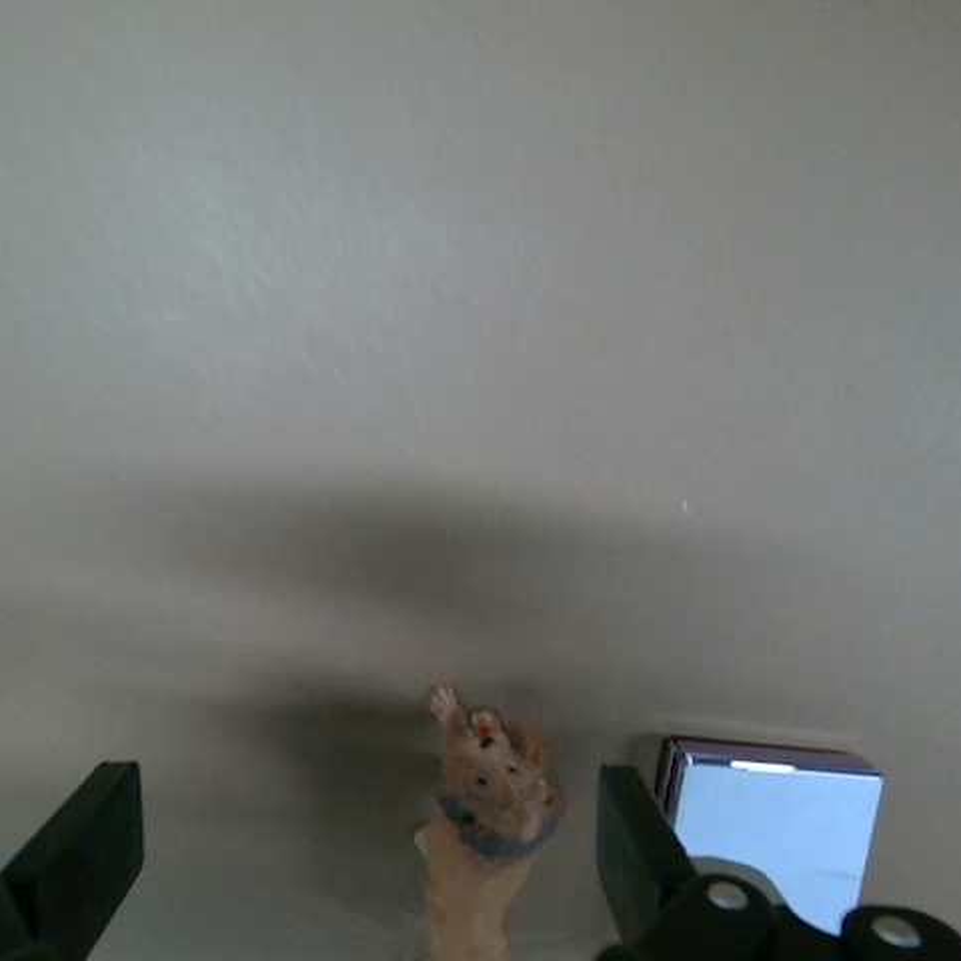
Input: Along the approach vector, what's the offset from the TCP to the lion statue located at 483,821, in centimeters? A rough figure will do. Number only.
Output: 3
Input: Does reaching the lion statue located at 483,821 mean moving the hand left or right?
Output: right
